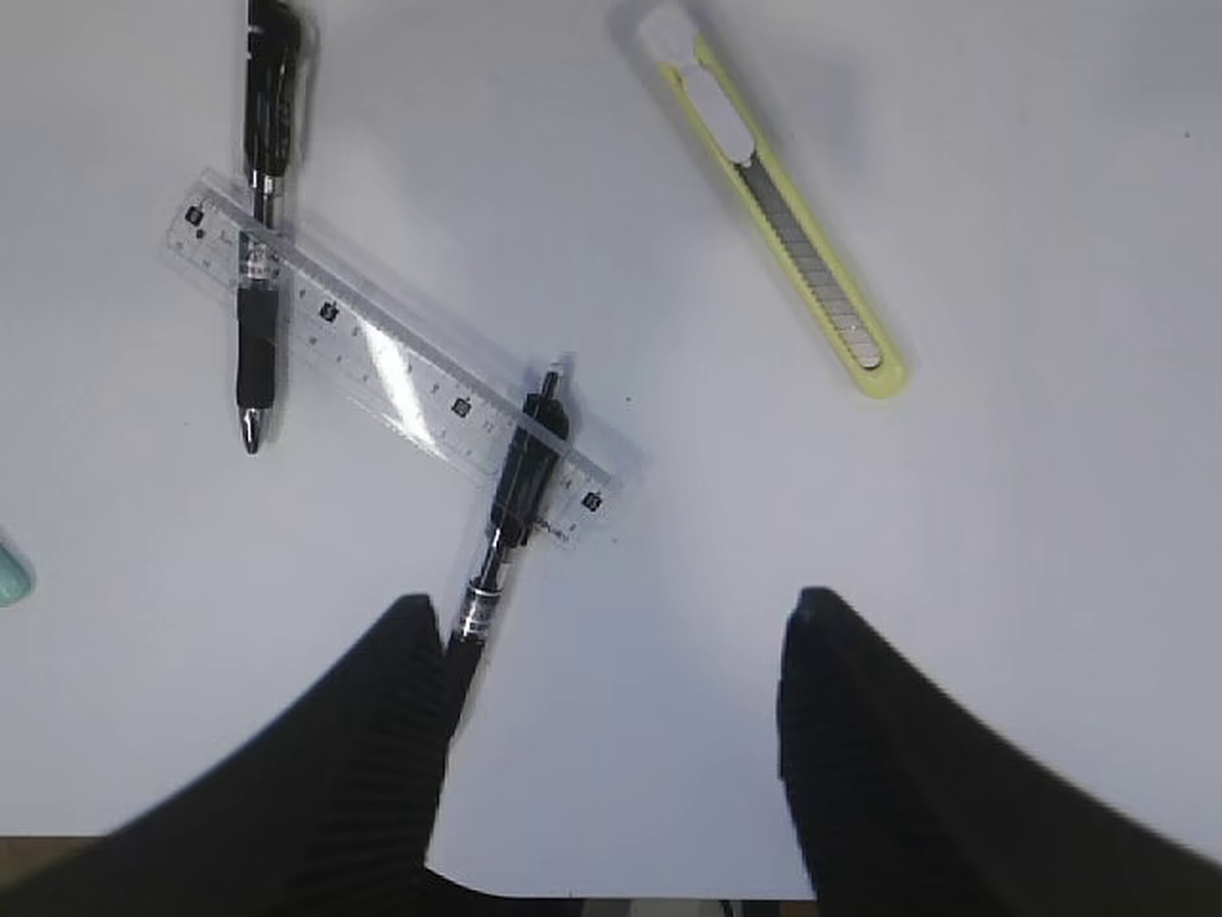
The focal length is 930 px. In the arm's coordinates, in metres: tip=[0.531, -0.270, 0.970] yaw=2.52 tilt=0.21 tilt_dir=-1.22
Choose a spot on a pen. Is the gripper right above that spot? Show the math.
Pen: at (273, 39)
Going straight down, the gripper lands at: (695, 334)
Error right in the image ≈ -0.125 m
Error up in the image ≈ 0.085 m
Image right, in the arm's axes = (cos(yaw), sin(yaw)) = (cos(2.52), sin(2.52)) = (-0.813, 0.582)
Image up, in the arm's axes = (-sin(yaw), cos(yaw)) = (-0.582, -0.813)
Move = error right × image right + error up × image up = -0.125 × (-0.813, 0.582) + 0.085 × (-0.582, -0.813) = (0.052, -0.142) m
New position = tip + move = (0.531, -0.270) + (0.052, -0.142) = (0.583, -0.412) m
Distance to move = √(0.052² + (-0.142)²) = 0.151 m
Lined up (within 0.02 m)? 0.151 ≥ 0.02, so no
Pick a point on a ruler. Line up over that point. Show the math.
Ruler: at (346, 329)
Going straight down, the gripper lands at: (695, 334)
Error right in the image ≈ -0.107 m
Error up in the image ≈ 0.001 m
Image right, in the arm's axes = (cos(yaw), sin(yaw)) = (cos(2.52), sin(2.52)) = (-0.813, 0.582)
Image up, in the arm's axes = (-sin(yaw), cos(yaw)) = (-0.582, -0.813)
Move = error right × image right + error up × image up = -0.107 × (-0.813, 0.582) + 0.001 × (-0.582, -0.813) = (0.086, -0.063) m
New position = tip + move = (0.531, -0.270) + (0.086, -0.063) = (0.617, -0.333) m
Distance to move = √(0.086² + (-0.063)²) = 0.107 m
Lined up before moving (within 0.02 m)? 0.107 ≥ 0.02, so no
